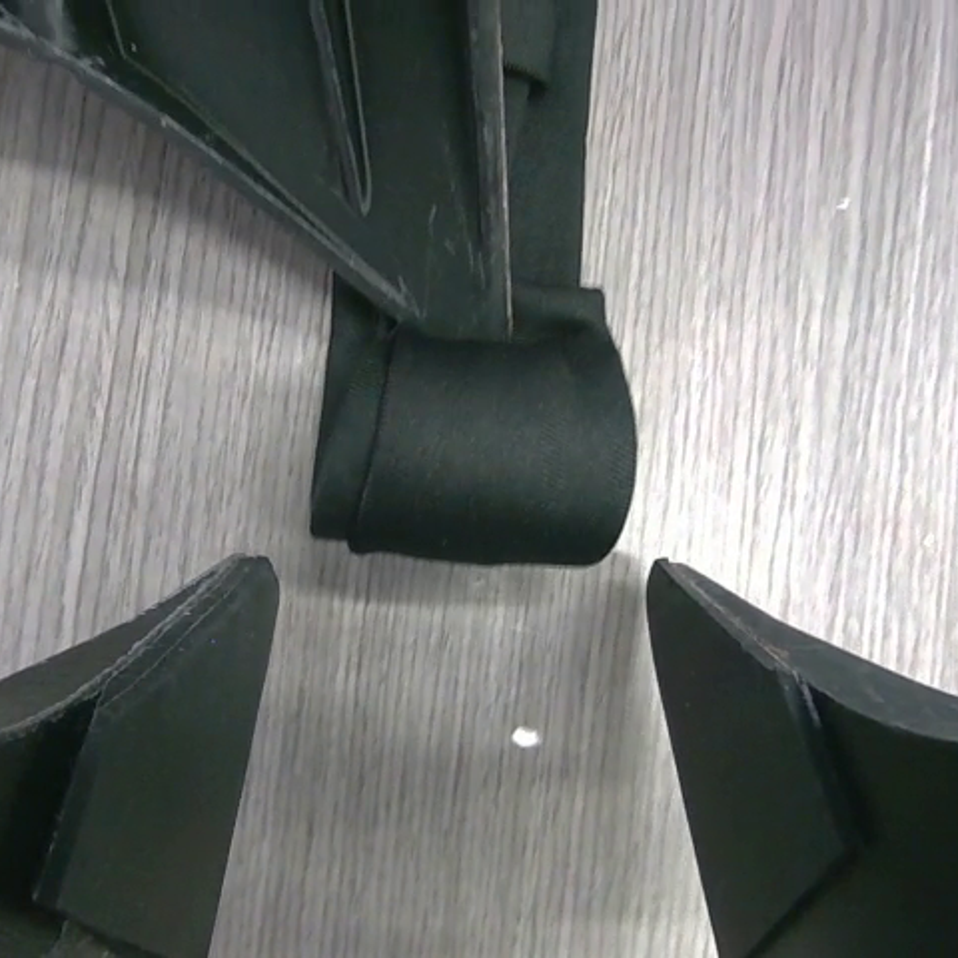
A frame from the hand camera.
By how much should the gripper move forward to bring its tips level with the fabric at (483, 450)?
Roughly 1.0 centimetres.
